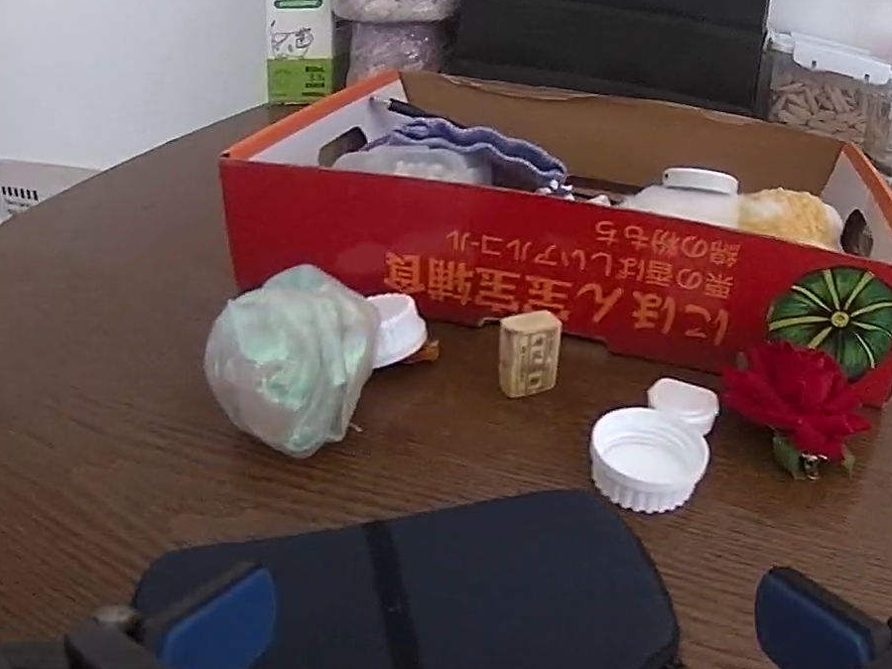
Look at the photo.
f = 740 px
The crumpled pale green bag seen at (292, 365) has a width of 0.059 metres.
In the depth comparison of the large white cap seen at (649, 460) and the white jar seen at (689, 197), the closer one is the large white cap.
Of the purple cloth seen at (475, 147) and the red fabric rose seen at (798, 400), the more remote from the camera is the purple cloth.
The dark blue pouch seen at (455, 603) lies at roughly 0.176 metres from the camera.
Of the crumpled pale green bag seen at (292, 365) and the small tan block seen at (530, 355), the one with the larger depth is the small tan block.
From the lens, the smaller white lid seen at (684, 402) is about 0.287 metres away.
